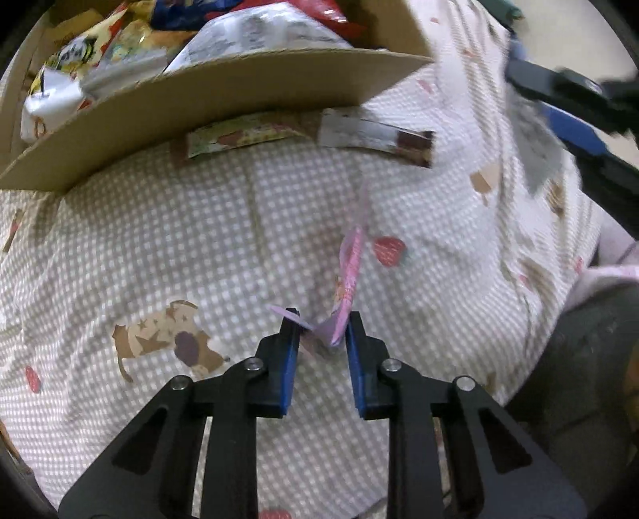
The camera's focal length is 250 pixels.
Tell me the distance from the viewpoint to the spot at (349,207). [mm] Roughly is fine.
158
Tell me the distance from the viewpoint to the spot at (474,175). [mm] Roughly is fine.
192
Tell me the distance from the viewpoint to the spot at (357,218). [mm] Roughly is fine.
158
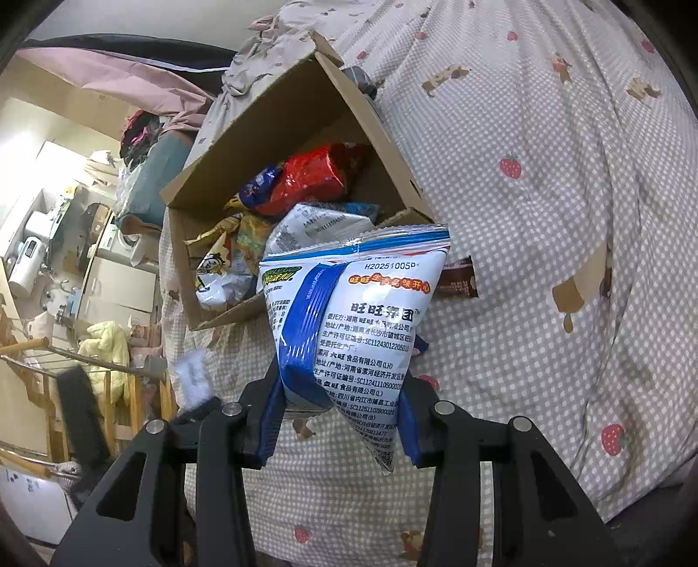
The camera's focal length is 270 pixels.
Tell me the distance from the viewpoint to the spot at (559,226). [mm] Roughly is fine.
146
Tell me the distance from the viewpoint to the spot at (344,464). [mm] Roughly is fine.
207
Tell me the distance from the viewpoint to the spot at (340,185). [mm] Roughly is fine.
201
